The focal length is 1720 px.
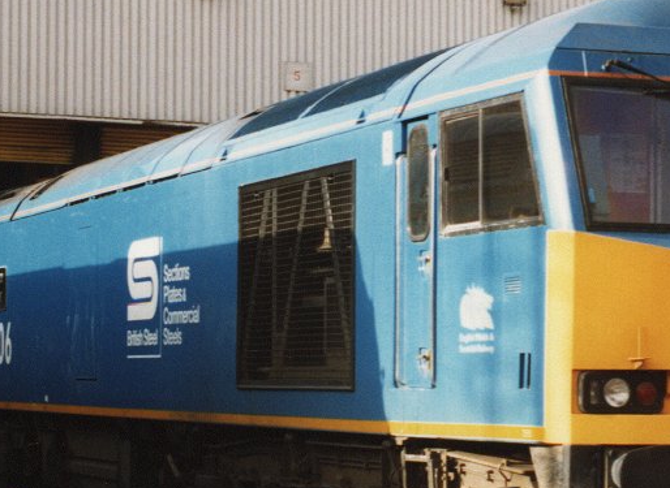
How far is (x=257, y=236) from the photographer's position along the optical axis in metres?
11.5

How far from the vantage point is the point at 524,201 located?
855cm

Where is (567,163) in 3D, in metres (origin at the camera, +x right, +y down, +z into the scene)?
(1.12, -0.39, 8.28)

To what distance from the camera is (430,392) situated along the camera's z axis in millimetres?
9252

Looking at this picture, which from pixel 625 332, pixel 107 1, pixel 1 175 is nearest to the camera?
pixel 625 332

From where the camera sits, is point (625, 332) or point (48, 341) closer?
point (625, 332)

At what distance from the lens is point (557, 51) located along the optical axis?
8.49 m

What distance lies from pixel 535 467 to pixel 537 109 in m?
1.76

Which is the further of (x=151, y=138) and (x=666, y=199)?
(x=151, y=138)

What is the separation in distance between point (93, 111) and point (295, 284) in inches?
523

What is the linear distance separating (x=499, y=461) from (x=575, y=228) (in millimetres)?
1309

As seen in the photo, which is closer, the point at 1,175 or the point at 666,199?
the point at 666,199

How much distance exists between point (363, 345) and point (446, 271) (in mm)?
1064

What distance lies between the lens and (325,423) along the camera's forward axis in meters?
10.4

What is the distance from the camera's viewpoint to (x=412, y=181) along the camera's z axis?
951 cm

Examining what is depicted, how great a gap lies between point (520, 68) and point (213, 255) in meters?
3.99

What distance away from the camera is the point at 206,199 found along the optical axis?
12.3 metres

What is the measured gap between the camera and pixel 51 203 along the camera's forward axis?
15.7 metres

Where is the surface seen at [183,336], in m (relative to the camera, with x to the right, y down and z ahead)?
(-1.10, 0.67, 12.52)

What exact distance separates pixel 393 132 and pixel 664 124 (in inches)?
68.4

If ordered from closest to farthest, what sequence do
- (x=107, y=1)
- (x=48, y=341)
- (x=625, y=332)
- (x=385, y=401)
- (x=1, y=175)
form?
1. (x=625, y=332)
2. (x=385, y=401)
3. (x=48, y=341)
4. (x=107, y=1)
5. (x=1, y=175)

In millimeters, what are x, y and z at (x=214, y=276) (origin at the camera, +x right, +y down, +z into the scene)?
(-844, 229, 12070)

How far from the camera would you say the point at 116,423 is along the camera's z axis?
14.1 metres
